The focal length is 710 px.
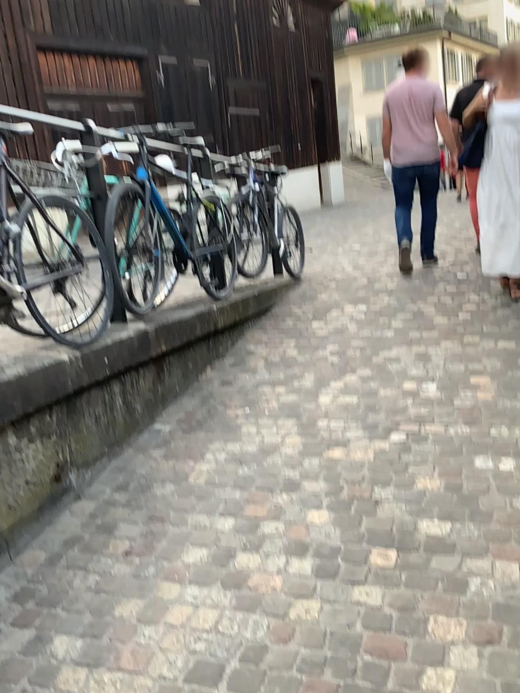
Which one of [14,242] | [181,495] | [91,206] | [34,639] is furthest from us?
[91,206]

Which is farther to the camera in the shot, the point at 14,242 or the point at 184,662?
the point at 14,242

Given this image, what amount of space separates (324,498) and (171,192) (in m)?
2.35

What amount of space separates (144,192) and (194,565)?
2.15 meters

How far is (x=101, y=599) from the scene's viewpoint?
2.31m

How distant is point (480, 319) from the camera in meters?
4.67

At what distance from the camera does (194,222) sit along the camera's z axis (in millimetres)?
4776

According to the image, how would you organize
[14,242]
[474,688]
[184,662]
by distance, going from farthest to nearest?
[14,242] > [184,662] > [474,688]

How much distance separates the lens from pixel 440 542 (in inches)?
94.4

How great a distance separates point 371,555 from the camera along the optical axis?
2.37 metres

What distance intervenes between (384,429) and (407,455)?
28 cm

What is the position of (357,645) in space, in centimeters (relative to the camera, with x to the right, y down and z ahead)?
(27, 83, 200)

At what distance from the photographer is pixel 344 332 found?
4.70 m

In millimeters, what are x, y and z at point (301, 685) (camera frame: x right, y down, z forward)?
(107, 882, 1879)

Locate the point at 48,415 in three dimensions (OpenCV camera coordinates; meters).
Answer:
(-0.84, 0.28, 2.83)

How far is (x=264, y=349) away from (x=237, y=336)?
38 centimetres

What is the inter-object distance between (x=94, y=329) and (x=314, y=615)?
1.65 m

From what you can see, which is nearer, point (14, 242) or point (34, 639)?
point (34, 639)

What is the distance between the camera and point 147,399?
3686mm

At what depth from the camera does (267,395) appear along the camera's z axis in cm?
380

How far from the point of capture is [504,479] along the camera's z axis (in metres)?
2.74

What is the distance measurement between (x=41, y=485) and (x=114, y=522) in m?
0.33
